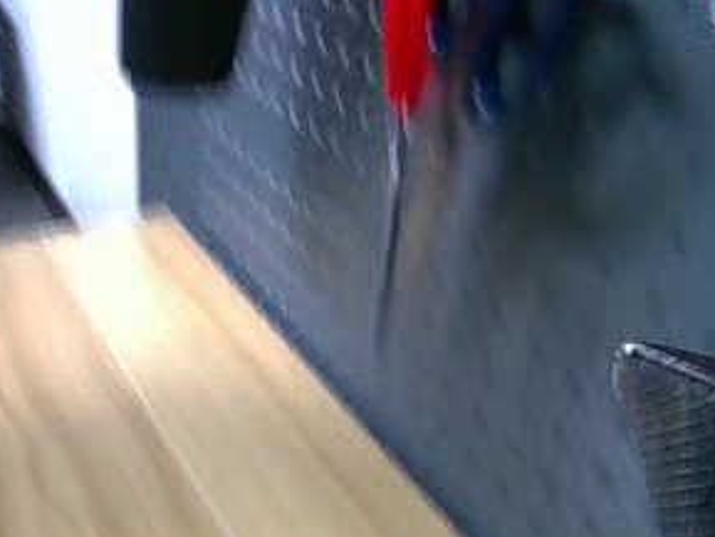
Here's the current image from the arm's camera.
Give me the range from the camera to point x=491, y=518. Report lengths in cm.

45.5 centimetres

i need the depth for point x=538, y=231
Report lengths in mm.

386 millimetres

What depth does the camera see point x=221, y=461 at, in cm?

48.2 centimetres

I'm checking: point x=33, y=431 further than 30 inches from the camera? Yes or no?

No

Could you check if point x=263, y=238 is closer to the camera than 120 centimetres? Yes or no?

Yes

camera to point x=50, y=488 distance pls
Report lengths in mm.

451 millimetres

